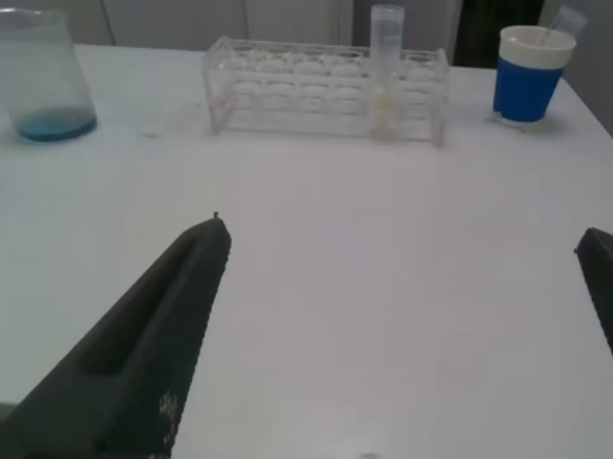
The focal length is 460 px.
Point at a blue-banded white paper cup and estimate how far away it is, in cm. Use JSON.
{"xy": [536, 47], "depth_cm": 45.0}
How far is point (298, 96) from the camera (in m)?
0.481
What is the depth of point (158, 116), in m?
0.498
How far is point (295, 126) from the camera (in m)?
0.485
